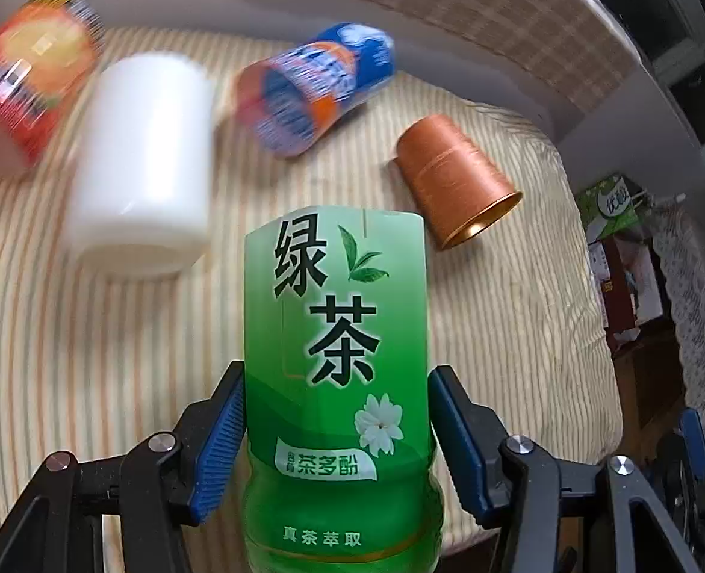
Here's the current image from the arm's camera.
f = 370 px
Input: What is the depth value of the surface at (222, 220)? Tell me briefly.
Output: Approximately 20.0 cm.
Input: Depth reading at the surface at (537, 410)? Tell me briefly.
Output: Approximately 26.9 cm.
Input: Which of the surface at (599, 41) and the surface at (97, 317) is the camera farther from? Tell me briefly.
Output: The surface at (599, 41) is farther.
